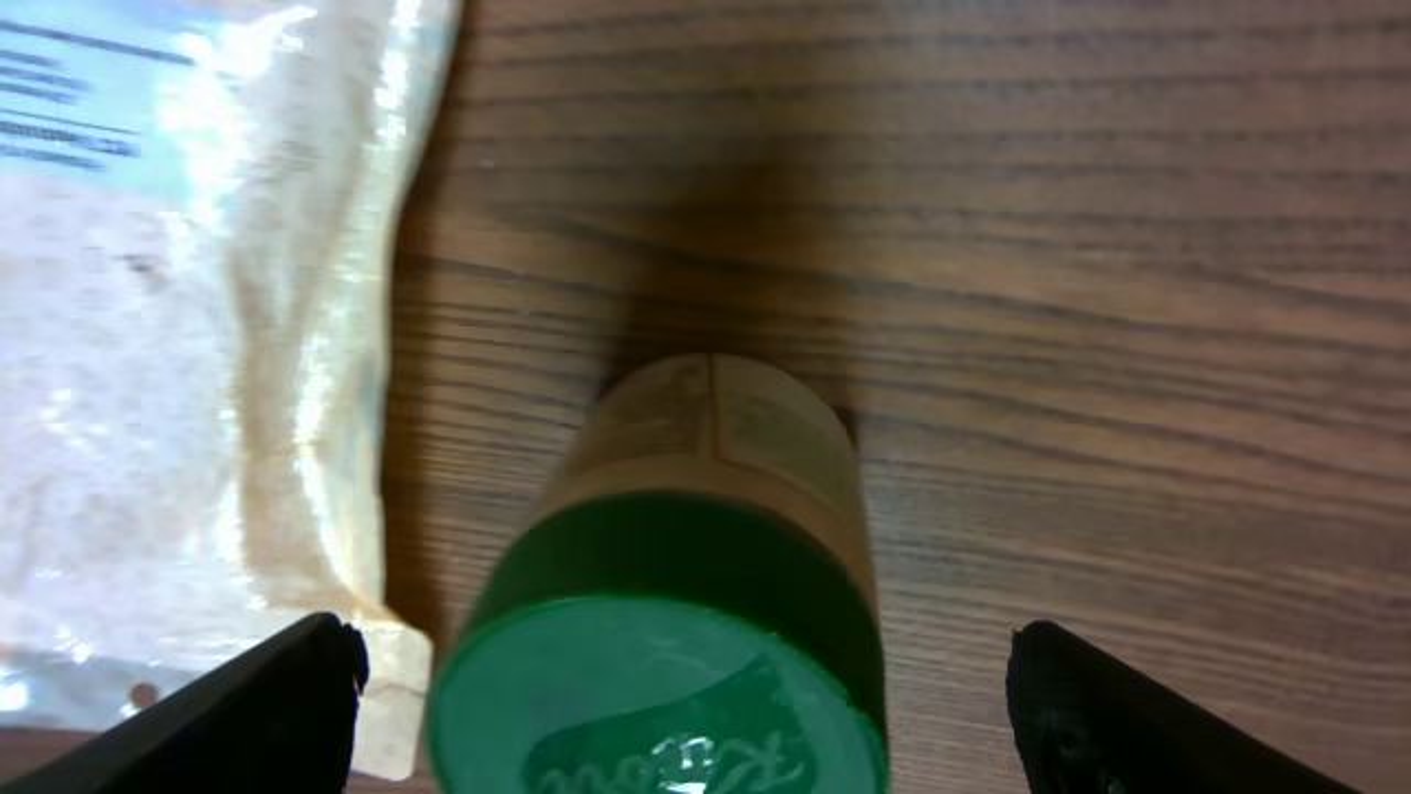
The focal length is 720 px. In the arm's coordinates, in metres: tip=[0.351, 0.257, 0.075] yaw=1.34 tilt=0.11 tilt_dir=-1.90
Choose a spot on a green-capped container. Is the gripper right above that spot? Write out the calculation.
Green-capped container: pixel (664, 669)
Spot straight below the gripper: (697, 656)
Offset right in the image ≈ -0.003 m
Offset up in the image ≈ 0.004 m
Image right, in the arm's axes = (cos(yaw), sin(yaw)) = (cos(1.34), sin(1.34)) = (0.229, 0.973)
Image up, in the arm's axes = (-sin(yaw), cos(yaw)) = (-0.973, 0.229)
Move = offset right × image right + offset up × image up = -0.003 × (0.229, 0.973) + 0.004 × (-0.973, 0.229) = (-0.005, -0.002) m
Target = tip + move = (0.351, 0.257) + (-0.005, -0.002) = (0.346, 0.255) m
Distance to move = √((-0.005)² + (-0.002)²) = 0.005 m
Lined up (within 0.02 m)? 0.005 < 0.02, so yes
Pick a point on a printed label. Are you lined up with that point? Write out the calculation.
Printed label: pixel (91, 62)
Spot straight below the gripper: (697, 656)
Offset right in the image ≈ -0.108 m
Offset up in the image ≈ 0.072 m
Image right, in the arm's axes = (cos(yaw), sin(yaw)) = (cos(1.34), sin(1.34)) = (0.229, 0.973)
Image up, in the arm's axes = (-sin(yaw), cos(yaw)) = (-0.973, 0.229)
Move = offset right × image right + offset up × image up = -0.108 × (0.229, 0.973) + 0.072 × (-0.973, 0.229) = (-0.095, -0.089) m
Target = tip + move = (0.351, 0.257) + (-0.095, -0.089) = (0.256, 0.168) m
Distance to move = √((-0.095)² + (-0.089)²) = 0.130 m
Lined up (within 0.02 m)? 0.130 ≥ 0.02, so no
